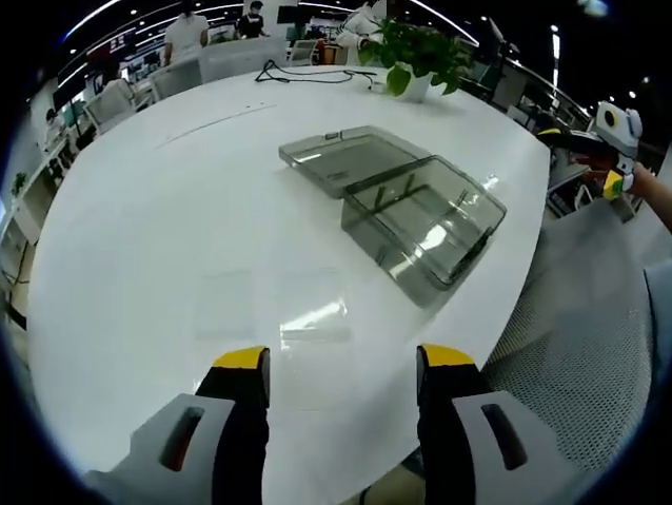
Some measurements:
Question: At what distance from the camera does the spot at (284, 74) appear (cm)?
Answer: 65.7

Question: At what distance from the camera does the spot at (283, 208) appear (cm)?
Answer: 22.4

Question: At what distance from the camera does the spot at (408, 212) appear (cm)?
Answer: 23.7

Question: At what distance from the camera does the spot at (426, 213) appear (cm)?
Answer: 24.1

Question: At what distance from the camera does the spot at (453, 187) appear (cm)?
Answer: 24.5

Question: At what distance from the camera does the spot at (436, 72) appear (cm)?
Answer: 43.8

